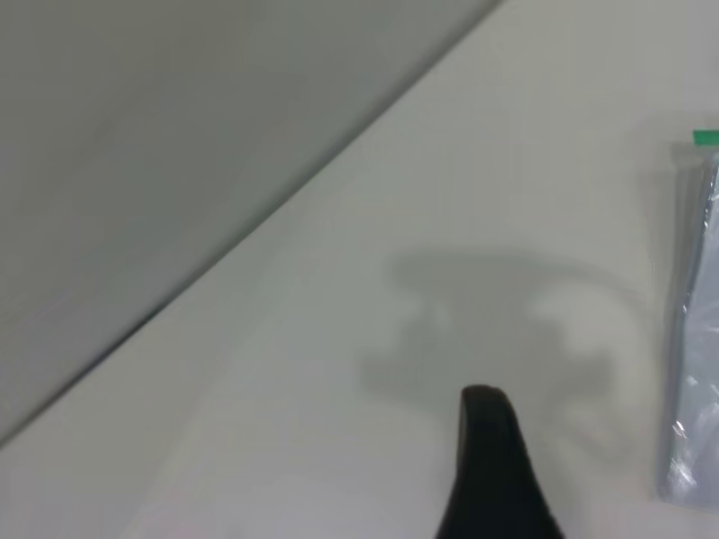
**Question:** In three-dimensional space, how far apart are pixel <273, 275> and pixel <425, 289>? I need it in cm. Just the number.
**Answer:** 11.5

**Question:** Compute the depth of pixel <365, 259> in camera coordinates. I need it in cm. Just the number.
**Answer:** 50.0

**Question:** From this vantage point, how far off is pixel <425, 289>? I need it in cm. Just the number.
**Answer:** 49.0

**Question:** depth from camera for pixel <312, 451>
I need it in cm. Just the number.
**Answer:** 50.3

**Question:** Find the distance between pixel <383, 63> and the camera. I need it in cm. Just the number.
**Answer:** 45.0

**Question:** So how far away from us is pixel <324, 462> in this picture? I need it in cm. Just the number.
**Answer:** 50.1

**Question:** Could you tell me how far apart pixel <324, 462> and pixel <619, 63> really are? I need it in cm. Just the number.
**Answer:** 34.5

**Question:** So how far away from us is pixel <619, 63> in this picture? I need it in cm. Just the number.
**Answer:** 46.8

